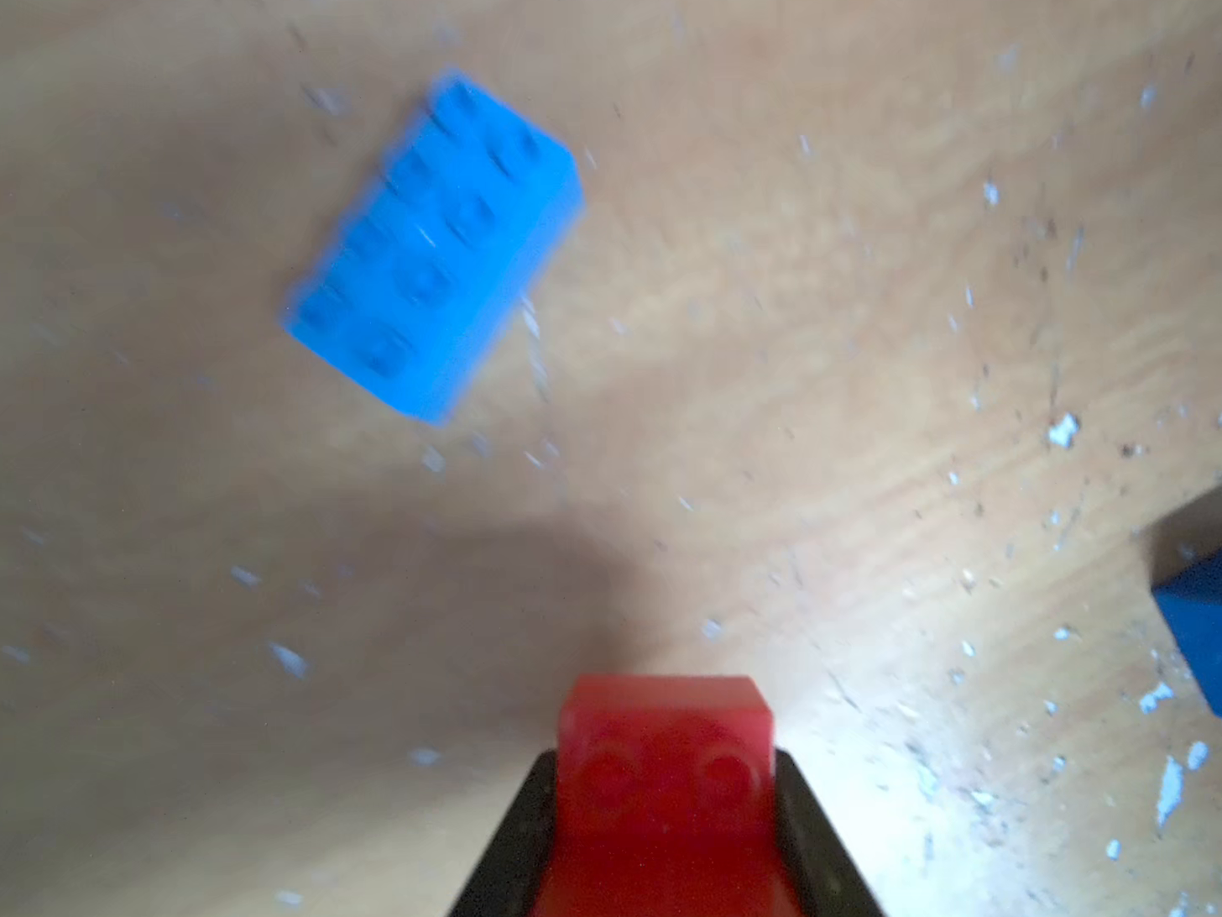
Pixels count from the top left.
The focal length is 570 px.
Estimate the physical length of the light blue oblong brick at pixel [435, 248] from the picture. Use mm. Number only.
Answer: 63
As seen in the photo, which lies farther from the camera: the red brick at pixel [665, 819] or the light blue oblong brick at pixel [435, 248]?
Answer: light blue oblong brick
